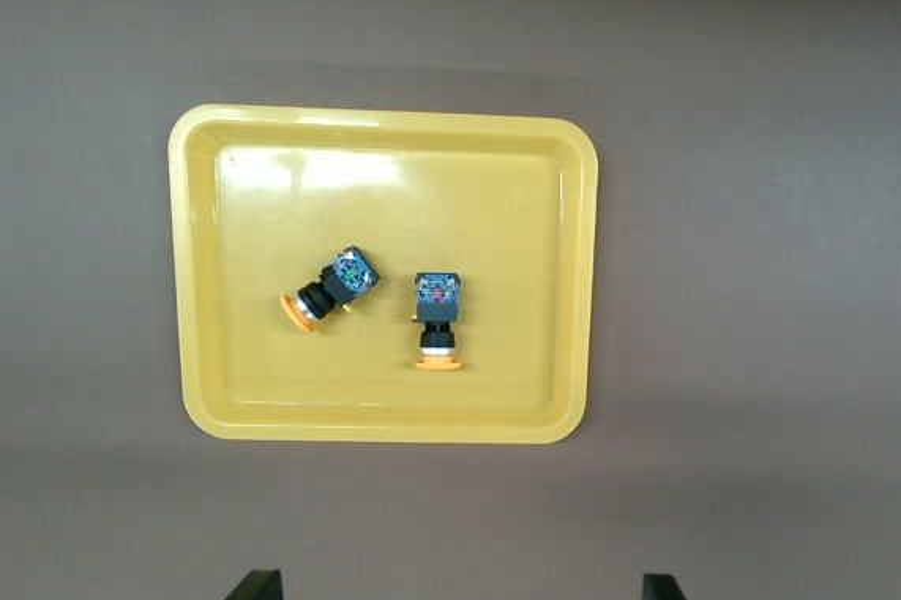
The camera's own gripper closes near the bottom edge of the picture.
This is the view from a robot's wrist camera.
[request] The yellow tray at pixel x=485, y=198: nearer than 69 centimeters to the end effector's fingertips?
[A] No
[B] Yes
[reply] [B] Yes
